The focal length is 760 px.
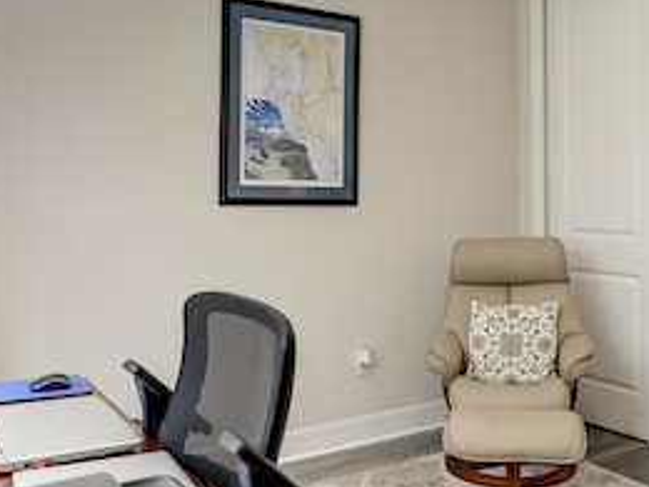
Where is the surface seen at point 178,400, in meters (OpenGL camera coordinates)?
(-0.33, -0.36, -1.81)

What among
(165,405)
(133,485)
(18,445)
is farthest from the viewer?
(165,405)

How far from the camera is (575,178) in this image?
12.9 feet

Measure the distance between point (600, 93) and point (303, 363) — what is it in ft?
6.66

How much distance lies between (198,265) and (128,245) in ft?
1.03

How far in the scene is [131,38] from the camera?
10.4ft

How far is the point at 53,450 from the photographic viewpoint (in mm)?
1408

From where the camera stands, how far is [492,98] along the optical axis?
4.13 meters

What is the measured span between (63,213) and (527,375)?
1.99 metres

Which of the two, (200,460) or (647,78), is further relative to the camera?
(647,78)

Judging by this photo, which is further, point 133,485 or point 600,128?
point 600,128

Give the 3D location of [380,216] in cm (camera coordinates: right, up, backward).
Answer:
(29, 15, -383)

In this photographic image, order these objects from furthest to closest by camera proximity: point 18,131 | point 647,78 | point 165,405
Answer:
point 647,78 > point 18,131 > point 165,405

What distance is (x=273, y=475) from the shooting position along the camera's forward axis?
107cm

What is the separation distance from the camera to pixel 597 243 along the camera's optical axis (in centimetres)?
382

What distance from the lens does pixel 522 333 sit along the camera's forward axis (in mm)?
3205

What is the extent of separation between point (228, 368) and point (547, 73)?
307 centimetres

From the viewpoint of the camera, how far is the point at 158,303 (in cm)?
328

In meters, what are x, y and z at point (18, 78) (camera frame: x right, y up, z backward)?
(-1.16, 0.64, -2.97)

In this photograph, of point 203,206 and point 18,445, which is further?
point 203,206

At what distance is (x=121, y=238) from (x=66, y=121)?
1.70ft

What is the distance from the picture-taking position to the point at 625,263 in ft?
12.1

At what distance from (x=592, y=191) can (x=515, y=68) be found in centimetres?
87
